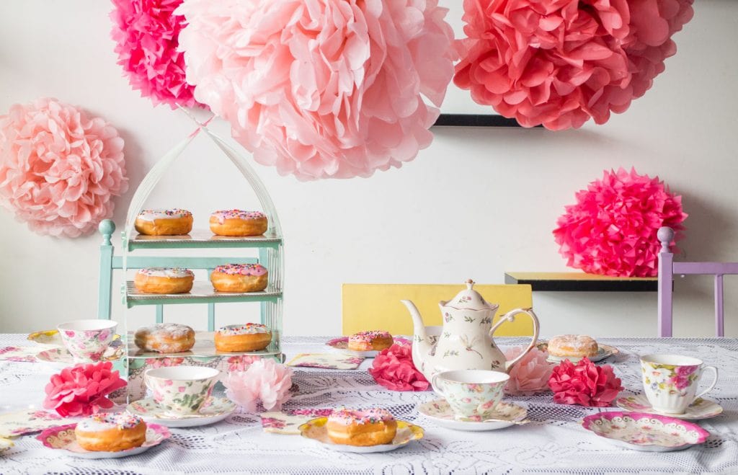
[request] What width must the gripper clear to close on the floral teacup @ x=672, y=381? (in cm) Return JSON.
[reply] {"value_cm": 10.0}
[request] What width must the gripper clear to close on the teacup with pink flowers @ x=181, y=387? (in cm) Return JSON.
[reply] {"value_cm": 9.0}
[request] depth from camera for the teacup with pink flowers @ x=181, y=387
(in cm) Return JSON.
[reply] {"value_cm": 163.8}
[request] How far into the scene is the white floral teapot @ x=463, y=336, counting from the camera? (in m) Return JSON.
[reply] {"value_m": 1.748}
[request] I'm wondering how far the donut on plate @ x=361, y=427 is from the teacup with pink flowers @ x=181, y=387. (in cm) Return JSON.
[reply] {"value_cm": 26.0}
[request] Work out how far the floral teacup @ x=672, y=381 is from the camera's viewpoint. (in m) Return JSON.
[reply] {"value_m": 1.679}
